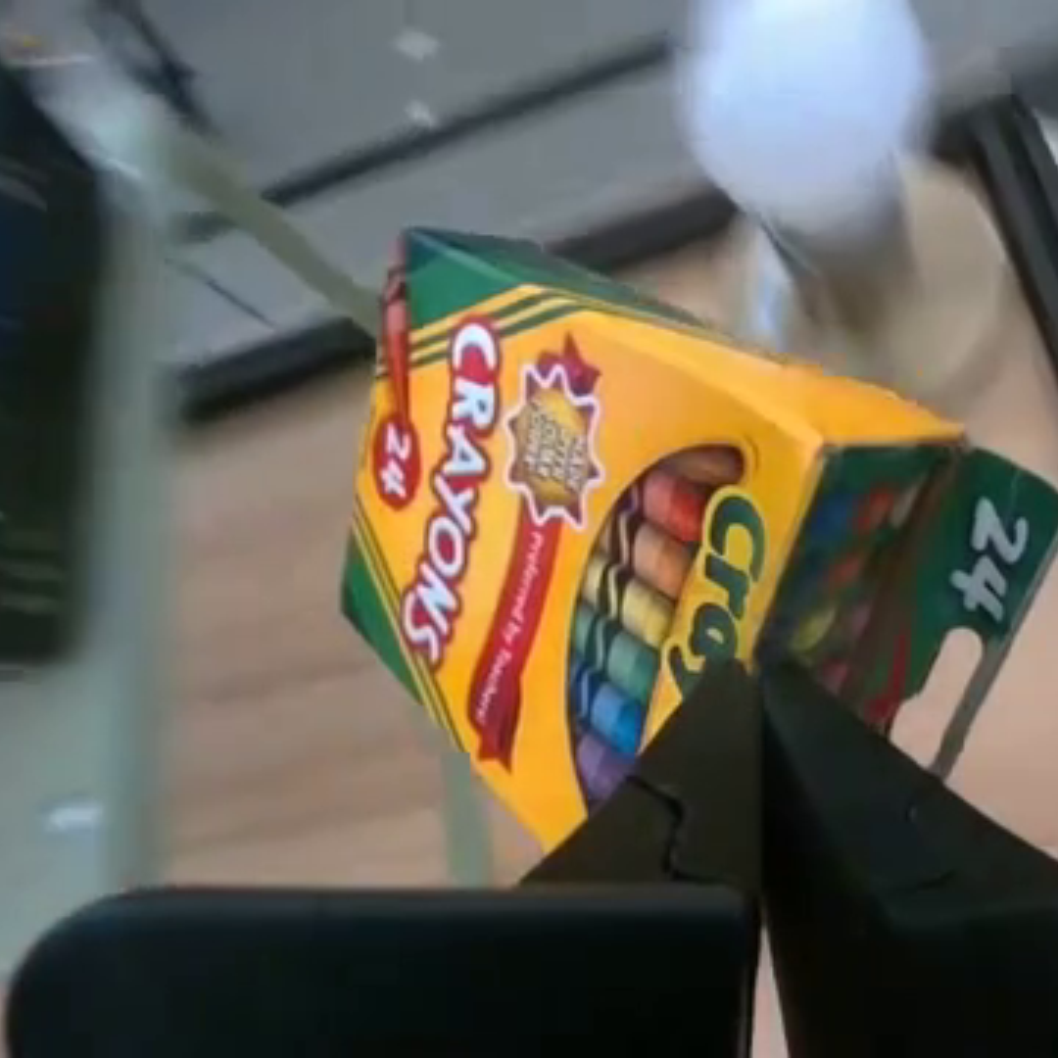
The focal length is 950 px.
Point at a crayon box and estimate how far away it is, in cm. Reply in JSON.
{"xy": [659, 504], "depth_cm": 11.6}
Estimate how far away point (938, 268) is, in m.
0.31
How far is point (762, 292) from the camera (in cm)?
33.4
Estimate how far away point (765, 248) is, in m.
0.34
